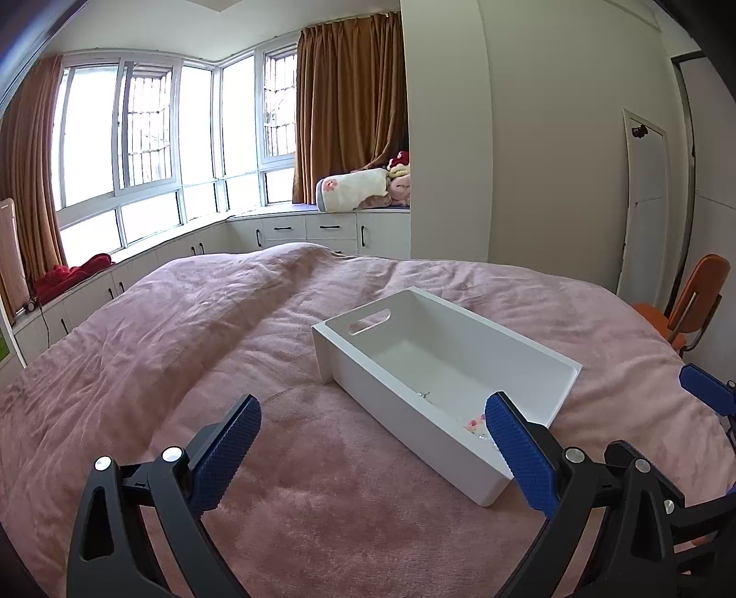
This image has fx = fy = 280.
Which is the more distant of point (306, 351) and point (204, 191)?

Point (204, 191).

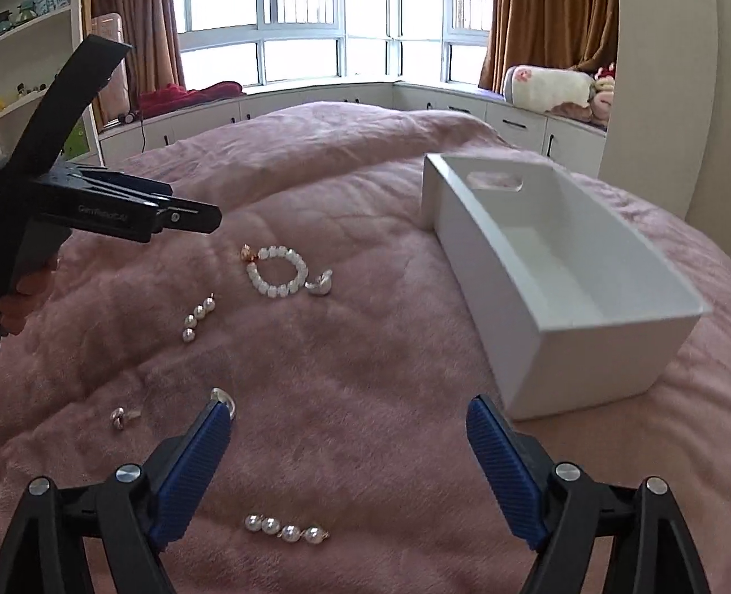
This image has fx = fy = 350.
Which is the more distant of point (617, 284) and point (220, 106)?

Point (220, 106).

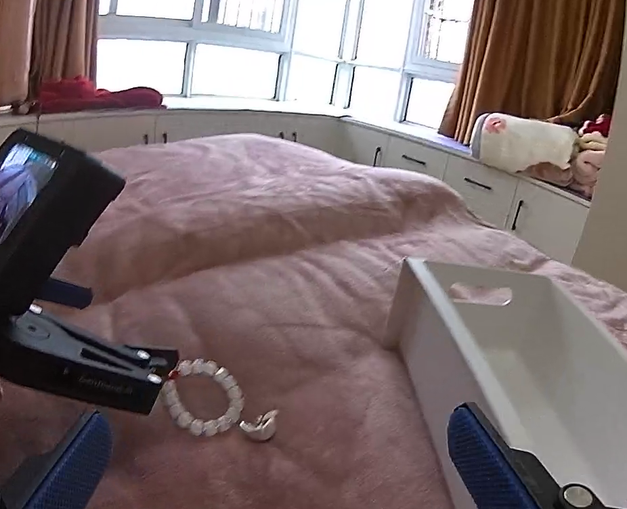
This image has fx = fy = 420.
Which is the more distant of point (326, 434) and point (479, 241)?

Point (479, 241).

